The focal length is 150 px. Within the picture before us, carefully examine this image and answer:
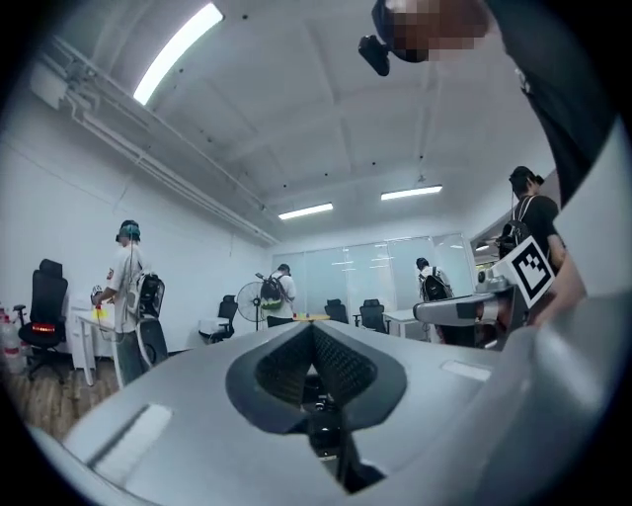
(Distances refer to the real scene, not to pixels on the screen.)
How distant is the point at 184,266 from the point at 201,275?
41.9 cm

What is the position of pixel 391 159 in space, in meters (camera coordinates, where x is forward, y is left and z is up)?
(2.847, -1.793, 2.089)

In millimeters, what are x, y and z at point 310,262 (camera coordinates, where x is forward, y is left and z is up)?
(4249, 69, -328)

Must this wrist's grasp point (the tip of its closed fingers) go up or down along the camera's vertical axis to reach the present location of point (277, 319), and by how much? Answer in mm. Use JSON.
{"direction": "down", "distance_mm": 931}

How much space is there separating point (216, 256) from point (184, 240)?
0.825m

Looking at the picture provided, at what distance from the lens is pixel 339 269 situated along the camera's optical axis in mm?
3922

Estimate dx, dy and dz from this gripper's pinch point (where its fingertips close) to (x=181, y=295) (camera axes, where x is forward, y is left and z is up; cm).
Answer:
(199.4, 238.6, -76.1)

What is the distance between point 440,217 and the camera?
3.281m

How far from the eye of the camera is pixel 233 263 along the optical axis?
11.316 ft

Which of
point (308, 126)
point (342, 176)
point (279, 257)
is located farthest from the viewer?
point (279, 257)

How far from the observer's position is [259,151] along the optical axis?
8.684 feet

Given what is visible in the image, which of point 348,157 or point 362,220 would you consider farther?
point 362,220

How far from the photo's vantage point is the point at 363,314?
2.991m

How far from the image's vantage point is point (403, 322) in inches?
75.17

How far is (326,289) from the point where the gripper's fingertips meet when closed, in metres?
3.915

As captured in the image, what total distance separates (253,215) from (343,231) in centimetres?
265.0

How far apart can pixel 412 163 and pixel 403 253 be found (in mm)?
2227

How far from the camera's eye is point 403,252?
346.1cm

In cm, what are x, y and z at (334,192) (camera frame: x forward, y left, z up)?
(377.2, -56.6, 156.5)

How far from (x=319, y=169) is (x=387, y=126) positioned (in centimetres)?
170.2

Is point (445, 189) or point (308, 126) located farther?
point (445, 189)

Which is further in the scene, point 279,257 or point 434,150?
point 279,257

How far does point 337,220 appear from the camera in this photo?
4.311 metres

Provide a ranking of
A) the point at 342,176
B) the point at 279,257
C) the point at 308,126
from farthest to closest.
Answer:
the point at 279,257 → the point at 342,176 → the point at 308,126

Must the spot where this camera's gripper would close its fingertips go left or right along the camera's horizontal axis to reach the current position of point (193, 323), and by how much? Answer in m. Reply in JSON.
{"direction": "left", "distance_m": 2.276}

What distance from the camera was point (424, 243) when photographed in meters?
3.312

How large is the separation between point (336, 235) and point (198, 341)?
4.147 meters
